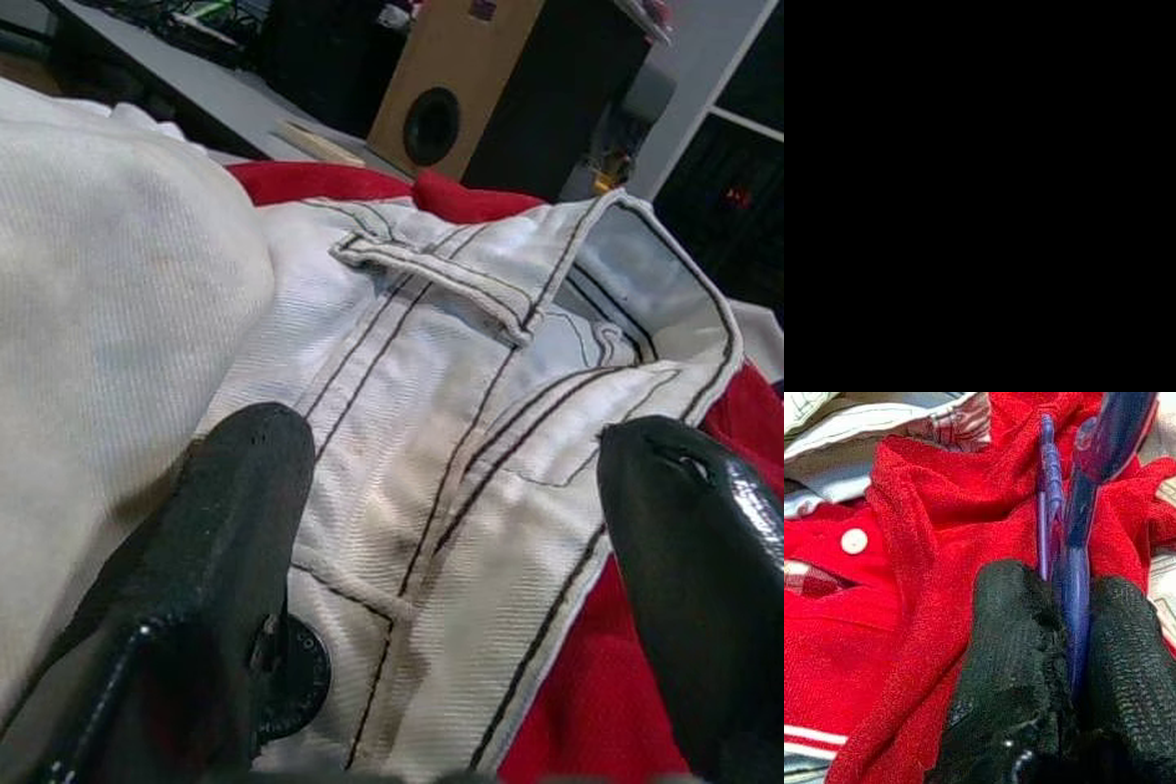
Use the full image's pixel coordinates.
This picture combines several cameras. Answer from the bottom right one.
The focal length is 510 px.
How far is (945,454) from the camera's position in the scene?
0.267 m

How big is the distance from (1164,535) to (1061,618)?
20.4 cm

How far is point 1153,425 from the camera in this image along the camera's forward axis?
1.109 ft

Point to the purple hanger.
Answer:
[1115,402]

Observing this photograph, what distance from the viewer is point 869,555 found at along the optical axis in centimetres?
21.2

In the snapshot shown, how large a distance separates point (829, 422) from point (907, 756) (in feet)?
0.665

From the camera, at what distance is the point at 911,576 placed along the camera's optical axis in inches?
7.88

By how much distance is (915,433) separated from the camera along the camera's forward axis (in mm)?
263

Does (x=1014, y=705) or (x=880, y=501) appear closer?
(x=1014, y=705)

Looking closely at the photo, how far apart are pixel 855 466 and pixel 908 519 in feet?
0.296

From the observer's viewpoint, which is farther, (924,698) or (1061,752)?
(924,698)

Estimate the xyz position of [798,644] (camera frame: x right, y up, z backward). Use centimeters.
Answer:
(-6.6, -2.0, -19.1)

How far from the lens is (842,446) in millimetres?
276

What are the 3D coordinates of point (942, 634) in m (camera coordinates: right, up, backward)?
(-0.012, -0.015, -0.173)

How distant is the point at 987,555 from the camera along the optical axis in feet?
0.642

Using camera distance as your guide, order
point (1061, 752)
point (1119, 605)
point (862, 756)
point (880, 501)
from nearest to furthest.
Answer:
point (1061, 752)
point (1119, 605)
point (862, 756)
point (880, 501)

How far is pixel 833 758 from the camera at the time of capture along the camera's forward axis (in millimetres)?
179

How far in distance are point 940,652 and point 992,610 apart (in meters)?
0.101
